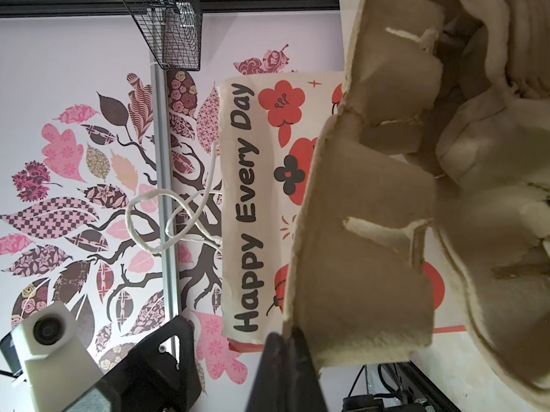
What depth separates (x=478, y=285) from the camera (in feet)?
0.502

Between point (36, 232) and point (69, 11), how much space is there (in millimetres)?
480

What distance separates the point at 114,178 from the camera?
728 millimetres

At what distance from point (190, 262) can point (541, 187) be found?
2.287ft

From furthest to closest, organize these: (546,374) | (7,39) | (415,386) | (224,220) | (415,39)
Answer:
1. (7,39)
2. (415,386)
3. (224,220)
4. (415,39)
5. (546,374)

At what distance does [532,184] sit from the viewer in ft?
0.457

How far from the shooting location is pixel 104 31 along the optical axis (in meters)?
0.722

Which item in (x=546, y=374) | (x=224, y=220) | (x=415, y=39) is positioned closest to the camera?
(x=546, y=374)

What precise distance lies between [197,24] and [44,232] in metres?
0.555

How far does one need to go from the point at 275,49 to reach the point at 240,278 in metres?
0.664

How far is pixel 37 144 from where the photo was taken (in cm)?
71.6

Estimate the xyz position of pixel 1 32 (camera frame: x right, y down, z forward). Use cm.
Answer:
(-63.4, -37.6, 70.8)

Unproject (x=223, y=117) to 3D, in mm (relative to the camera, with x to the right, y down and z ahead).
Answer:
(-41, -67, 243)

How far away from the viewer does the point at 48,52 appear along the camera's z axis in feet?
2.347

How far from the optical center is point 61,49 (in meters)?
0.717

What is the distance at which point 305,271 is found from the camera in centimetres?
9.8

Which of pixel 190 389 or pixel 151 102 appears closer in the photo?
pixel 190 389

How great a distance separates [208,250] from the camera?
2.451 feet

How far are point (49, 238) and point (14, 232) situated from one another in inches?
2.92

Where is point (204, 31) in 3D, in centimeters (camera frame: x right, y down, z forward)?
(-17.4, -40.5, 73.7)

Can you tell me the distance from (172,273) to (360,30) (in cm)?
67.6
